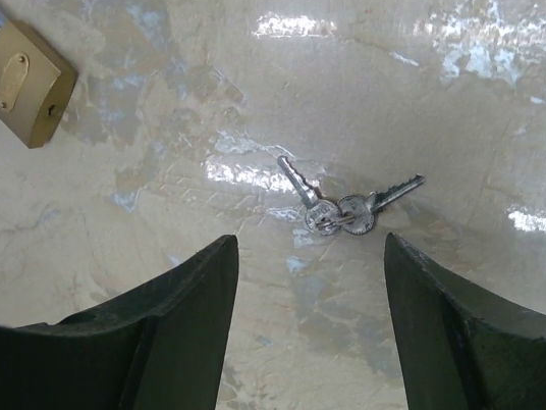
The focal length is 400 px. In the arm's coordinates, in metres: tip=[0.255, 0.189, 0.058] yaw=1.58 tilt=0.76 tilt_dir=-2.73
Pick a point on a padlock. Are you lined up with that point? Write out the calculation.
Padlock: pixel (28, 80)
Spot straight below the gripper: (345, 216)
Gap right in the image ≈ -0.175 m
Gap up in the image ≈ 0.068 m
Image right, in the arm's axes = (cos(yaw), sin(yaw)) = (cos(1.58), sin(1.58)) = (-0.009, 1.000)
Image up, in the arm's axes = (-sin(yaw), cos(yaw)) = (-1.000, -0.009)
Move = gap right × image right + gap up × image up = -0.175 × (-0.009, 1.000) + 0.068 × (-1.000, -0.009) = (-0.066, -0.176) m
Goal = tip + move = (0.255, 0.189) + (-0.066, -0.176) = (0.189, 0.013) m
Distance to move = √((-0.066)² + (-0.176)²) = 0.188 m
Lined up (within 0.02 m)? 0.188 ≥ 0.02, so no
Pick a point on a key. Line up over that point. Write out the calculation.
Key: pixel (357, 205)
Spot straight below the gripper: (345, 216)
Gap right in the image ≈ 0.006 m
Gap up in the image ≈ 0.006 m
Image right, in the arm's axes = (cos(yaw), sin(yaw)) = (cos(1.58), sin(1.58)) = (-0.009, 1.000)
Image up, in the arm's axes = (-sin(yaw), cos(yaw)) = (-1.000, -0.009)
Move = gap right × image right + gap up × image up = 0.006 × (-0.009, 1.000) + 0.006 × (-1.000, -0.009) = (-0.006, 0.006) m
Goal = tip + move = (0.255, 0.189) + (-0.006, 0.006) = (0.249, 0.195) m
Distance to move = √((-0.006)² + 0.006²) = 0.008 m
Already lined up (within 0.02 m)? 0.008 < 0.02, so yes
